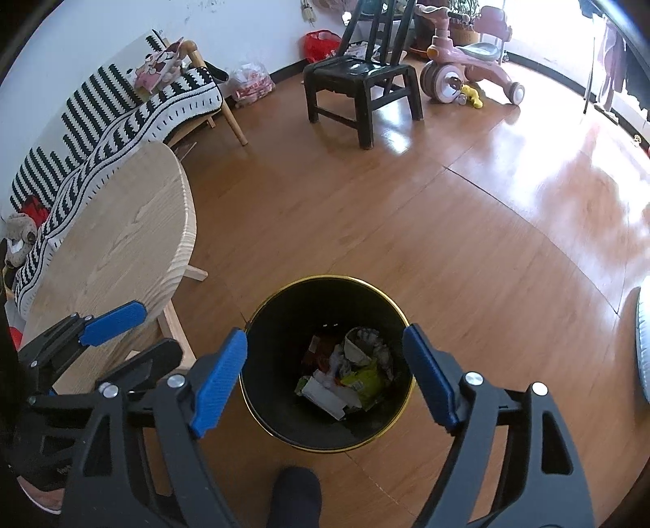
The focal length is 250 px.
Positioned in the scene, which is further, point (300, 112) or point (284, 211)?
point (300, 112)

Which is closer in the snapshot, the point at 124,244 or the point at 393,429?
the point at 124,244

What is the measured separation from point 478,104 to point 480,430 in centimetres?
138.0

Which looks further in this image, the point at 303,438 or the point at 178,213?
the point at 303,438

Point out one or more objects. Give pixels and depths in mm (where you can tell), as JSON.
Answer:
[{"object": "green snack packet", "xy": [362, 380], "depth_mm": 414}, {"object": "white wrapper", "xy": [325, 396], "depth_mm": 416}, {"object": "round light-wood table", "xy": [122, 228], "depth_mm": 249}, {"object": "striped-blanket sofa", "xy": [122, 110]}]

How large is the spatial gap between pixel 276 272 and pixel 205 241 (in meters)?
0.35

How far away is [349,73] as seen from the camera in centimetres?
71.9

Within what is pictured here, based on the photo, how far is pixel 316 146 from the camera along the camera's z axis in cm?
94.6

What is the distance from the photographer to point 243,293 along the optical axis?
2.237 feet

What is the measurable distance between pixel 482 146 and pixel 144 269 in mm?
1074

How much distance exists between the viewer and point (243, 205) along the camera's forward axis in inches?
34.07

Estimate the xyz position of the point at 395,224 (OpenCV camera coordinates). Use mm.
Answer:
(193, -115, 671)

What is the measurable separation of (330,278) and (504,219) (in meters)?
0.59

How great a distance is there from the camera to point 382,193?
734mm

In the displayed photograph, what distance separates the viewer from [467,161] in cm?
73.1

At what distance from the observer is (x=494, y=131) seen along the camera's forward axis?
78.7 cm

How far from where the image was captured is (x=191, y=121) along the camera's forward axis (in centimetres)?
79.7

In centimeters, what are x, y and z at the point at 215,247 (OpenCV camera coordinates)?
(-38.3, -6.4, 80.1)
